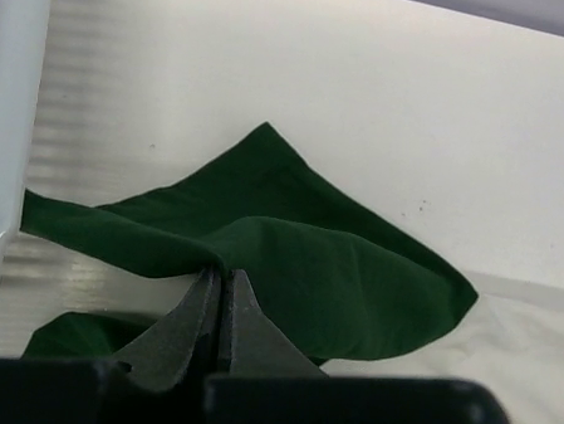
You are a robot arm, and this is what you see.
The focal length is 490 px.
What is the distance between the camera and the spot at pixel <417, 316>? -> 292 millimeters.
How far apart are the spot at pixel <254, 310> and the spot at pixel <471, 232> in real space, point to point? -> 263 millimeters.
Is the spot at pixel <69, 151> nearer to the point the photo was taken from than the spot at pixel <254, 310>? -> Nope.
Is the spot at pixel <227, 48> in excess of 700 millimeters from the lens? -> Nope.
Estimate depth: the spot at pixel <386, 160>. -> 322 millimeters.
